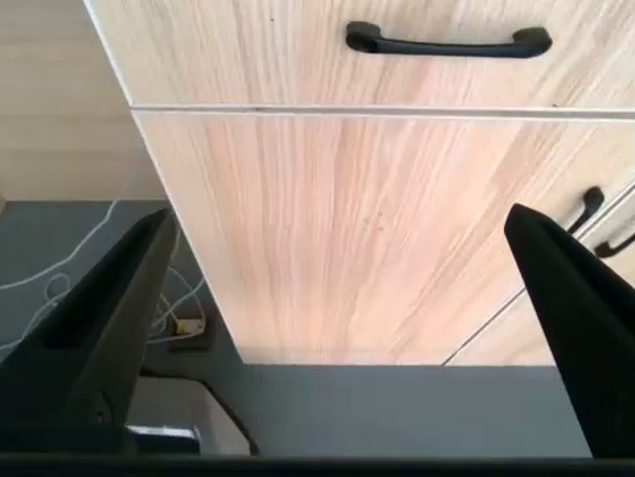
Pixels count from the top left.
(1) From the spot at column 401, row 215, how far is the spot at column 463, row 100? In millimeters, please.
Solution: 158 mm
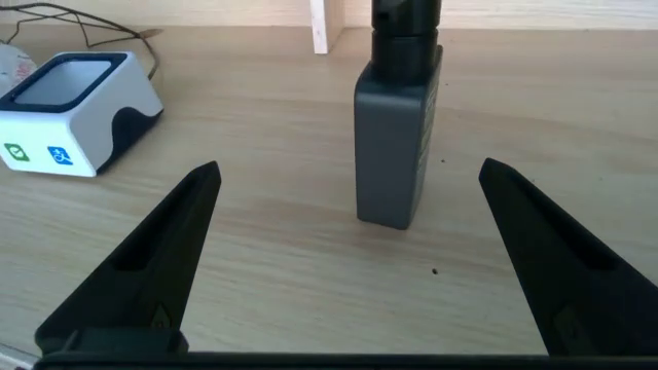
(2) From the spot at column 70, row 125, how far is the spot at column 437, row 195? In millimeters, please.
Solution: 294 mm
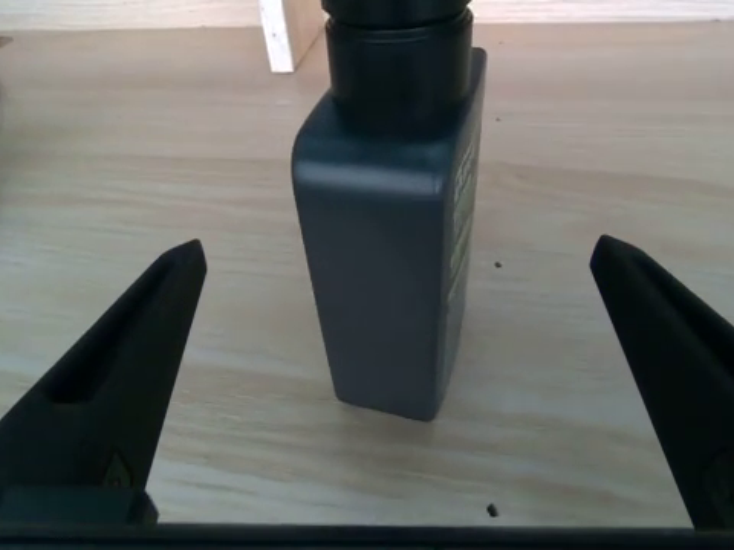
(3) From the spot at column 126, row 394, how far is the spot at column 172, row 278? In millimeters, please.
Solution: 29 mm
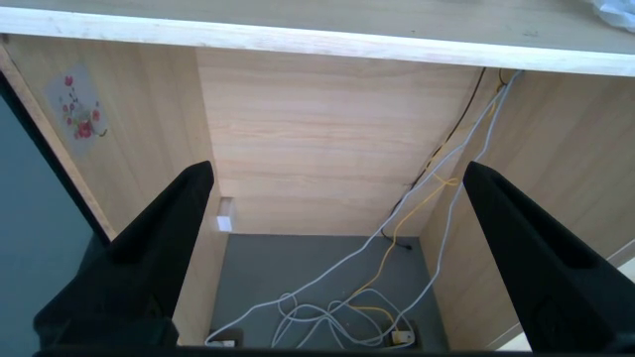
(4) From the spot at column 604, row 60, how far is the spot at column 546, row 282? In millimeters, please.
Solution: 258 mm
